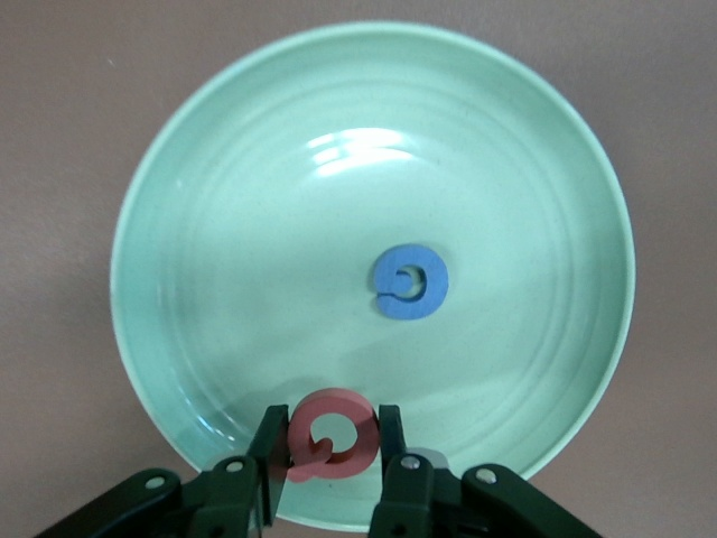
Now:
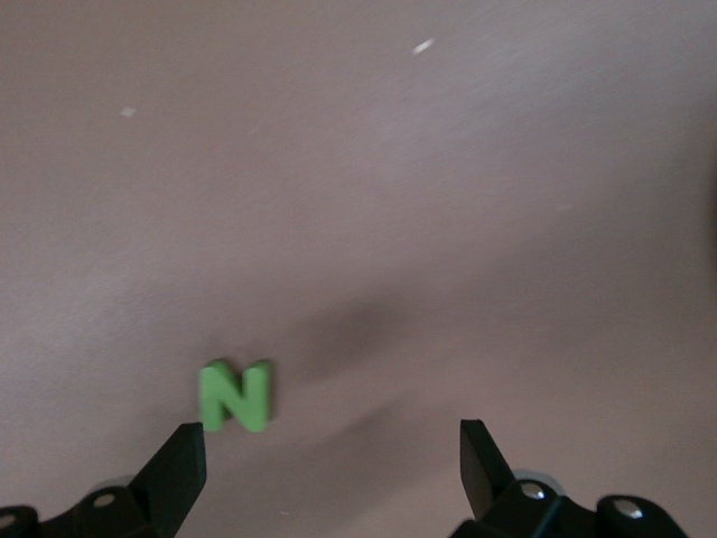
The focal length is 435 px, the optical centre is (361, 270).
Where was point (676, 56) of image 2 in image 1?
[60, 118]
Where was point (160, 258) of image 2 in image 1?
out of view
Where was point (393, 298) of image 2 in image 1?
out of view
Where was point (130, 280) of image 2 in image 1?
out of view
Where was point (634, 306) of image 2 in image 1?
[37, 387]
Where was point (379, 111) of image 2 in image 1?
out of view
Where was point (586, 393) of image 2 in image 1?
out of view
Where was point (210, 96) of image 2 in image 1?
out of view
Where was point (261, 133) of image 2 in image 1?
out of view
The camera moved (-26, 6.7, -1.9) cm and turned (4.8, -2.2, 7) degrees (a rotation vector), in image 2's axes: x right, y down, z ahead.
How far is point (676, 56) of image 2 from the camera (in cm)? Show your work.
Match in image 1: (60, 118)
Lens distortion: small
With the camera's turn undone = (60, 118) rotated by (-4.8, 2.2, -7) degrees = (77, 196)
Shift in x = 77 − 676 = -599 px
Pixels from centre = 77 − 361 = -284 px
Depth = (focal length × move right − pixels from centre × move ahead) ÷ shift = (435 × (-26) − (-284) × (-1.9)) ÷ (-599) = (-11310 − 539.6) ÷ (-599) = -11849.6 ÷ (-599) = 19.8 cm
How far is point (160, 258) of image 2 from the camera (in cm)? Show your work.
Match in image 1: out of view, so can't triangulate
Estimated depth ≈ 19.9 cm
